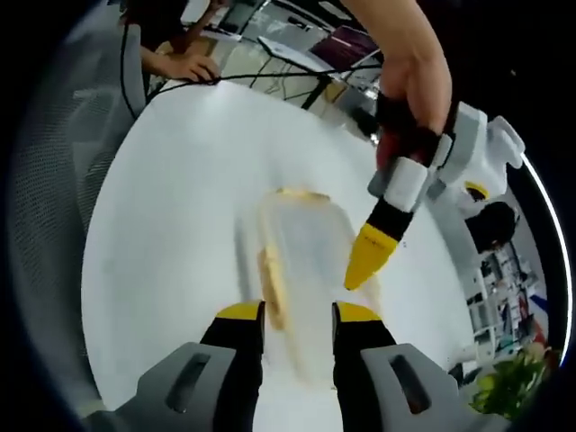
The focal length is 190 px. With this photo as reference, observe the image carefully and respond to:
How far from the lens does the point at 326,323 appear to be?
7.94 inches

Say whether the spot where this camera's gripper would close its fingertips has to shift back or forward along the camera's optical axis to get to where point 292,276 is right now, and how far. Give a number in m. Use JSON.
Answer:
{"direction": "forward", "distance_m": 0.087}

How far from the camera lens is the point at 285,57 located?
40.5cm

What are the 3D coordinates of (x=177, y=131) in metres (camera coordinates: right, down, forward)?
(-0.184, -0.136, 0.233)

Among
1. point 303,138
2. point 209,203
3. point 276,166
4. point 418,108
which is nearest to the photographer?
point 418,108

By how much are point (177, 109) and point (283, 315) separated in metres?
0.367

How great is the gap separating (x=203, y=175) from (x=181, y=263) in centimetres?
11.9

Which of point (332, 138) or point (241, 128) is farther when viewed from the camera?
point (332, 138)

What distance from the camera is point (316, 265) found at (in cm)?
24.4

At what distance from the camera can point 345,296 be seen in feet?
0.785

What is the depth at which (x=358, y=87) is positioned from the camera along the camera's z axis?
4.198 meters

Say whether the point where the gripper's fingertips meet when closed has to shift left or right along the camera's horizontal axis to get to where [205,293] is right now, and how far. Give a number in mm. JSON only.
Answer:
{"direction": "left", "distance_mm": 95}

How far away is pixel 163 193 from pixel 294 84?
0.912 m

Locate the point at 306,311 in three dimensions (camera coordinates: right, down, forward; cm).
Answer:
(1.2, 10.5, 19.9)

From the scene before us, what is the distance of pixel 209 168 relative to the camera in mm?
232

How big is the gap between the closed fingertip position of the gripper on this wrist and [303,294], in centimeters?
8.8

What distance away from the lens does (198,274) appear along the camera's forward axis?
160mm

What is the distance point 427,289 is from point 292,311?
41.4cm

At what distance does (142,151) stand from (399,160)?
290mm

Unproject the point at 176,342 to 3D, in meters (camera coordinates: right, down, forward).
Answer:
(-0.102, 0.106, 0.114)

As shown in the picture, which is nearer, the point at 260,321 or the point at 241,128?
the point at 260,321

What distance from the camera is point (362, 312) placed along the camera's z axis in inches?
3.61

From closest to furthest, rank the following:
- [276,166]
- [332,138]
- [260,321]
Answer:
[260,321]
[276,166]
[332,138]

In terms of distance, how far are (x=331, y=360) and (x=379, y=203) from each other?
0.604ft

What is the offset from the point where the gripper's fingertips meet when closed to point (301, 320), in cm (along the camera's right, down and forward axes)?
(-0.4, 5.7, 6.2)

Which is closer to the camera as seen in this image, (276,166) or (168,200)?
(168,200)

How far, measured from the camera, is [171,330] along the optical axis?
0.383 ft
